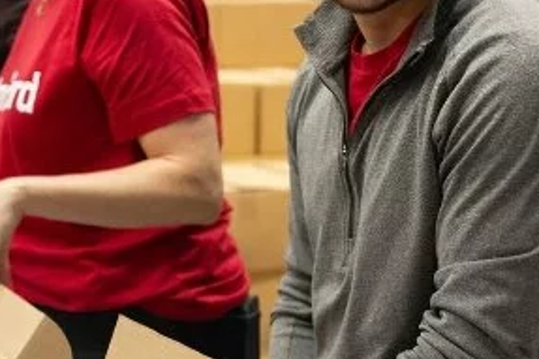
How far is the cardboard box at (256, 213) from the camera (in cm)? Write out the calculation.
Edges: (254, 160), (265, 279)
Actual span ≈ 24.7 cm
Apparent span = √((265 - 254)² + (279 - 160)²) = 120 px
Focal length ≈ 1770 px
Distance = focal length × actual span / apparent span = 1770 × 24.7 / 120 = 364.3 cm
